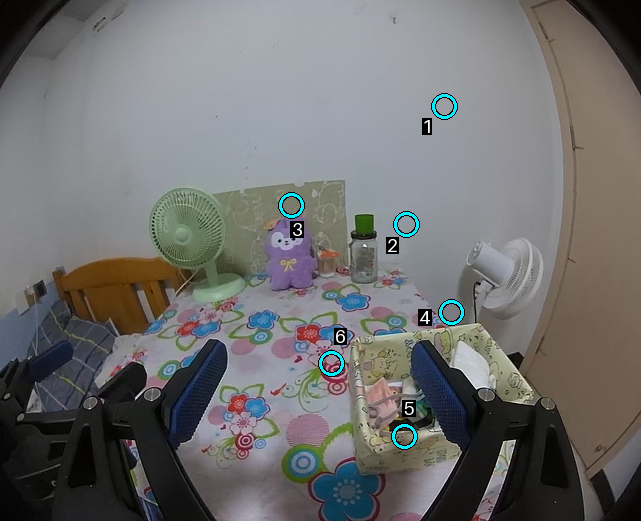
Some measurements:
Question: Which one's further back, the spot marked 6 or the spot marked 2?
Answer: The spot marked 2

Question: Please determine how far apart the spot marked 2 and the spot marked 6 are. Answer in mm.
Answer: 555 mm

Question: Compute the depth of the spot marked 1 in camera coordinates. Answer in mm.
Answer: 609 mm

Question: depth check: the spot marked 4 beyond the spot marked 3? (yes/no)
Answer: Yes

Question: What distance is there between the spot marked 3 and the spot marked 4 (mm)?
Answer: 753 mm

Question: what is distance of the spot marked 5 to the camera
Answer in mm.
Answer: 169 mm

